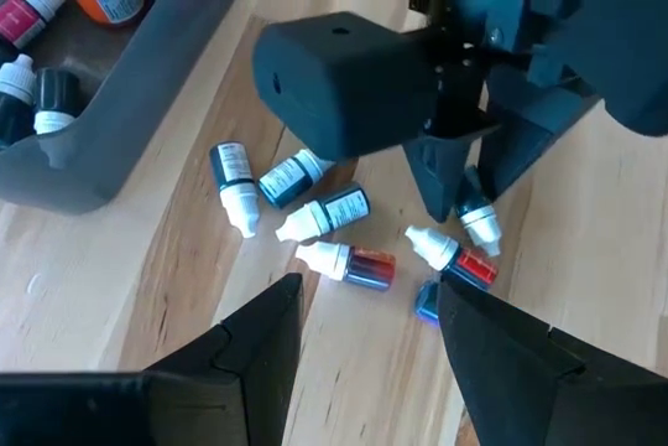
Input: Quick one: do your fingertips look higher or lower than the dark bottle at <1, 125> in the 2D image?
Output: Lower.
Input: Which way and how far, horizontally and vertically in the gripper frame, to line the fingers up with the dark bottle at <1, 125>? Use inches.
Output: Left 7.0 in, up 1.4 in.
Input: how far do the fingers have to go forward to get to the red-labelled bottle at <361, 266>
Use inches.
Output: 3.0 in.
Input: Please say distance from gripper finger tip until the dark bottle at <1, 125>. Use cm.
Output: 21.0 cm.
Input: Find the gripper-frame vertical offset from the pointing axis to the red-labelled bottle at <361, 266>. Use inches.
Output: Down 1.1 in.
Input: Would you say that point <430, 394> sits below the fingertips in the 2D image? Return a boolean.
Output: True.
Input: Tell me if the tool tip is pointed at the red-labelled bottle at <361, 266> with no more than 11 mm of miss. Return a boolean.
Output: False
